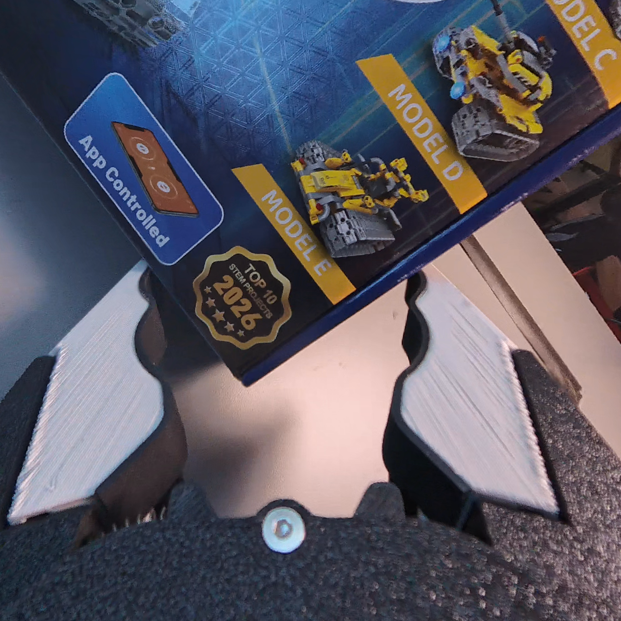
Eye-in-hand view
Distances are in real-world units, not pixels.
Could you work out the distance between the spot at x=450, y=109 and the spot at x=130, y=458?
10.6 centimeters
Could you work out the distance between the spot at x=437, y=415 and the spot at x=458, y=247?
26.1 centimeters
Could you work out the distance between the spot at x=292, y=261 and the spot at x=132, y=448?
6.2 centimeters
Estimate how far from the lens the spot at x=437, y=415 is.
Roughly 7.6 centimeters from the viewpoint.
